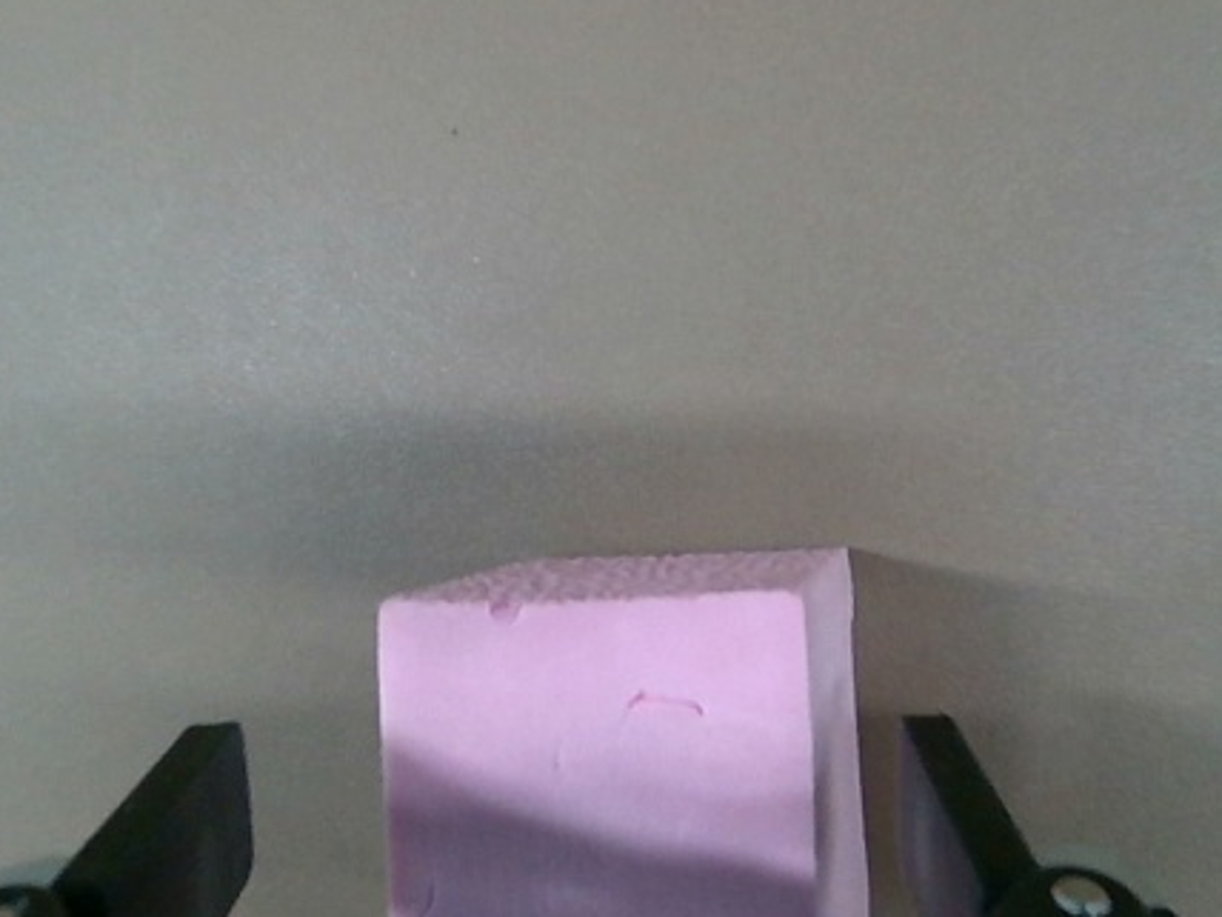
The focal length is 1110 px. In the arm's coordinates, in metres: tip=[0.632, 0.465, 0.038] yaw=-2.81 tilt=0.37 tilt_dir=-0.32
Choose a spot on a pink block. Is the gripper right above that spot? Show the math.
Pink block: at (620, 735)
Where the gripper would land: (576, 735)
Gap right in the picture ≈ 0.014 m
Gap up in the picture ≈ 0.006 m
Picture right, in the arm's axes = (cos(yaw), sin(yaw)) = (cos(-2.81), sin(-2.81)) = (-0.946, -0.326)
Picture up, in the arm's axes = (-sin(yaw), cos(yaw)) = (0.326, -0.946)
Move = gap right · picture right + gap up · picture up = 0.014 · (-0.946, -0.326) + 0.006 · (0.326, -0.946) = (-0.011, -0.010) m
New position = tip + move = (0.632, 0.465) + (-0.011, -0.010) = (0.621, 0.455) m
Distance to move = √((-0.011)² + (-0.010)²) = 0.015 m
Lined up (within 0.02 m)? 0.015 < 0.02, so yes
